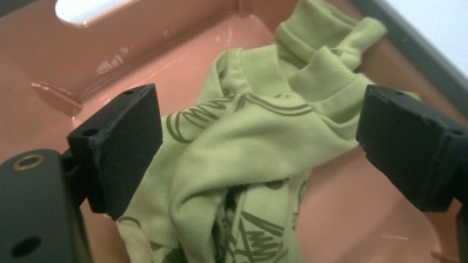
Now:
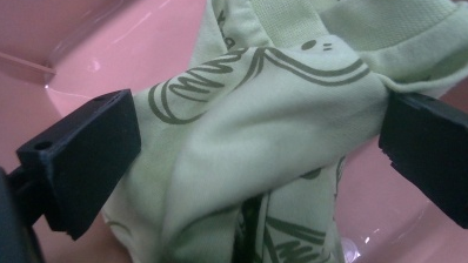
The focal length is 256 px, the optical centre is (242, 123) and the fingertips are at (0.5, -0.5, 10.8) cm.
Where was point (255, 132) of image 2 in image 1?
[234, 143]
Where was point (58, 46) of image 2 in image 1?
[87, 89]
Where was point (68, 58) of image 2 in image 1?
[94, 98]
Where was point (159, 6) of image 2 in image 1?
[161, 69]
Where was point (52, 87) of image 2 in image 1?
[77, 118]
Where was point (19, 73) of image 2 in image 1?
[56, 105]
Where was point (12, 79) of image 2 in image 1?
[51, 109]
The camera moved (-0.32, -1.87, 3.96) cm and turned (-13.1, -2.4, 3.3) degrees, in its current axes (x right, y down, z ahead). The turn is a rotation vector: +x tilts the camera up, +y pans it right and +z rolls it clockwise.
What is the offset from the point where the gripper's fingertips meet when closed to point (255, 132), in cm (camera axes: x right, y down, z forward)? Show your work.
In image 1: (234, 143)
Lens distortion: small
With the camera's turn undone = (234, 143) rotated by (13.1, 2.4, -3.3) degrees = (244, 84)
Parallax in y = 84 - 132 = -48 px
Pixels from centre = 84 - 123 = -39 px
Depth = (focal length · move down - pixels from centre · move ahead) / parallax = (256 · (-1.87) - (-39) · 3.96) / (-48) = (-478.72 - (-154.44)) / (-48) = -324.28 / (-48) = 6.8 cm
Right of the camera = (x - centre x) · depth / focal length = (255 - 242) · 6.8 / 256 = 0.3 cm
Down from the camera = (y - centre y) · depth / focal length = (132 - 123) · 6.8 / 256 = 0.2 cm
From the fingertips = (right, down, depth) - fingertips = (0.3, 0.2, 6.8) - (0.5, -0.5, 10.8) = (-0.2, 0.7, -4.0) cm
Would closing now pinch that exact spot? maybe
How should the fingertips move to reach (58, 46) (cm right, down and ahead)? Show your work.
In image 1: (87, 89)
Lens distortion: small
With the camera's turn undone = (87, 89) rotated by (13.1, 2.4, -3.3) degrees = (90, 37)
Parallax in x = 90 - 58 = 32 px
Pixels from centre = 90 - 242 = -152 px
Depth = (focal length · move right - pixels from centre · move ahead) / parallax = (256 · (-0.32) - (-152) · 3.96) / 32 = (-81.92 - (-601.92)) / 32 = 520 / 32 = 16.2 cm
Right of the camera ≈ -11.8 cm
Down from the camera ≈ -4.9 cm
From the fingertips = (right, down, depth) - fingertips = (-11.8, -4.9, 16.2) - (0.5, -0.5, 10.8) = (-12.3, -4.4, 5.4) cm
Would closing now pinch that exact spot? no
